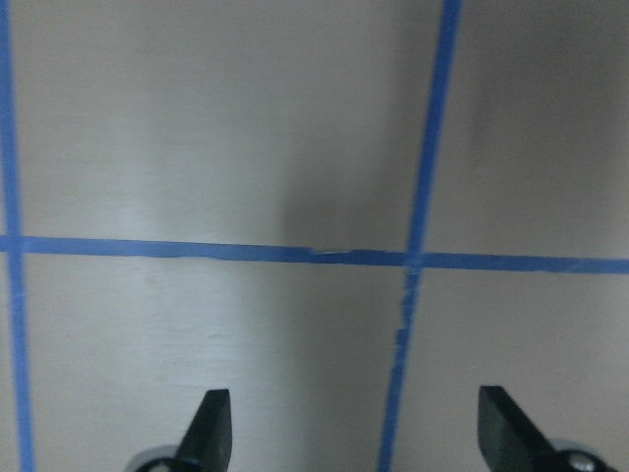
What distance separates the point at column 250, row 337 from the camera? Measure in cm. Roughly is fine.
29 cm
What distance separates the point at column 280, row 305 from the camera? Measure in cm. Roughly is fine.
29 cm
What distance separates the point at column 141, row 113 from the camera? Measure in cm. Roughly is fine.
26 cm
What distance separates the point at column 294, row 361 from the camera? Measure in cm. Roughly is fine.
30 cm
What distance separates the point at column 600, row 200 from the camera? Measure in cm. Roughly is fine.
28 cm
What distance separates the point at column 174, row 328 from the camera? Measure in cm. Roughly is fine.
29 cm
